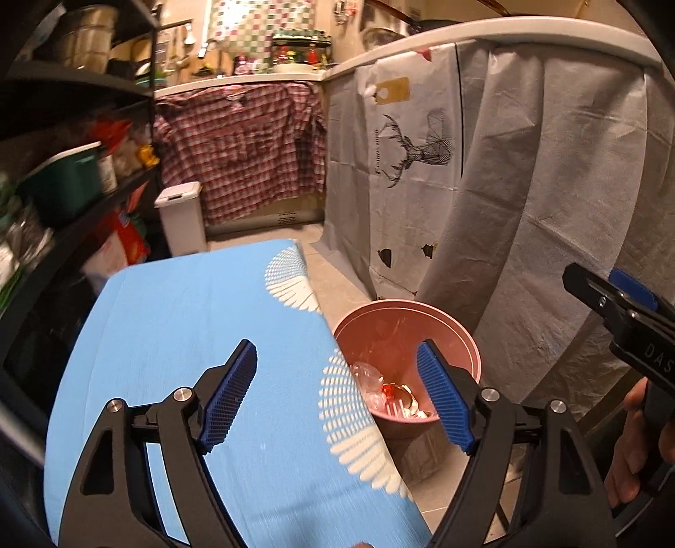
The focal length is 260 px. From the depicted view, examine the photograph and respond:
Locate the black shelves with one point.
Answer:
[77, 226]

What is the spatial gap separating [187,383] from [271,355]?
4.81 inches

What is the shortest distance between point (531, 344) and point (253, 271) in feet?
1.693

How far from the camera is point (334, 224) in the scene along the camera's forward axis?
117.1cm

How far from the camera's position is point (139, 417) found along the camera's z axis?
0.058 meters

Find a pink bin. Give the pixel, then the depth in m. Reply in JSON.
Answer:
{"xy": [456, 333], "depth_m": 0.429}

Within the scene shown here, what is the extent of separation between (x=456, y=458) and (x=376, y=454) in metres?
0.412

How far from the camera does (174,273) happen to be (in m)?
0.471

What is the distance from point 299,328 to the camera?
1.209 feet

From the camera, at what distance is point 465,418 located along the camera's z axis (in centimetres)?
6.5

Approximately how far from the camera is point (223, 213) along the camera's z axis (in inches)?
46.14

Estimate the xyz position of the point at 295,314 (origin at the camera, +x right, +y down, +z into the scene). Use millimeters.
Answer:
(-66, 61, 393)

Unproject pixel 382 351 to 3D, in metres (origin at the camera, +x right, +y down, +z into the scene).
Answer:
(0.094, 0.162, 0.525)

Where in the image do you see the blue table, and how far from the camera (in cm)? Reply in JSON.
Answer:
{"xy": [177, 337], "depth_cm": 33.3}

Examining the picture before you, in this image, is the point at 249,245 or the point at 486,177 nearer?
the point at 486,177

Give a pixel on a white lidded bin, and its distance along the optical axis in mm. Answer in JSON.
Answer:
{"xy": [182, 215], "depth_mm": 917}

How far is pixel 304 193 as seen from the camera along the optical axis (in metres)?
1.307

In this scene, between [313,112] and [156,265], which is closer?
[156,265]

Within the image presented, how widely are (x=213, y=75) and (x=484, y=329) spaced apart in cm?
175.2

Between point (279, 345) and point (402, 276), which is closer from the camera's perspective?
point (279, 345)

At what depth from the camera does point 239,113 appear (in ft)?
3.142
